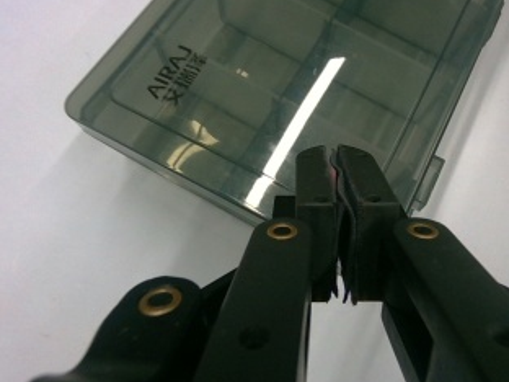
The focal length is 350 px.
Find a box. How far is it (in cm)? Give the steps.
Pixel: (287, 85)
Opposite edges: (67, 109), (454, 109)
Apparent size = 454 - 67 = 387 px
Actual size: about 15.6 cm
Depth = focal length * actual size / apparent size = 350 * 15.6 / 387 = 14.1 cm
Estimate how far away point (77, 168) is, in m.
0.173
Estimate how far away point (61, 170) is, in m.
0.172
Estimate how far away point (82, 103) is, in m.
0.135
